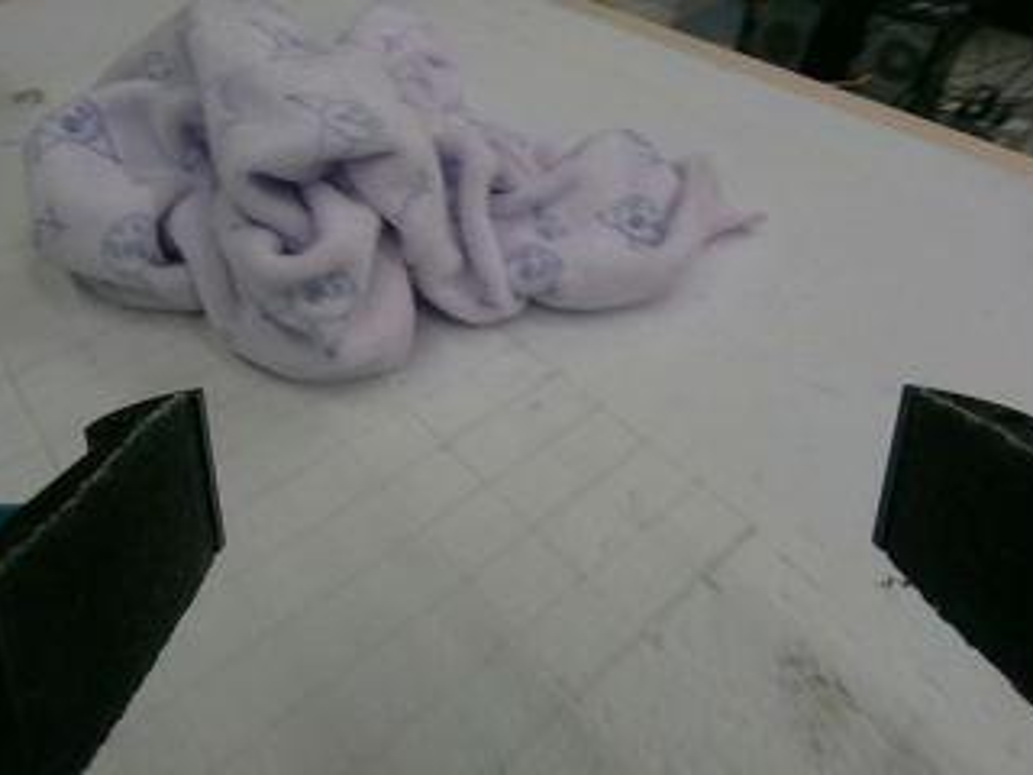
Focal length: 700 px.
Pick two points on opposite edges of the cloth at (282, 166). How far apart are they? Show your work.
Physical size ≈ 19.7 cm
Opposite edges: (95, 84), (604, 307)
Size in pixels = √((604 - 95)² + (307 - 84)²) = 556 px
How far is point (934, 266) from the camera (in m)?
0.28
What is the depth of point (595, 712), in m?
0.16
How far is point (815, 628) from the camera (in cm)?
17.4
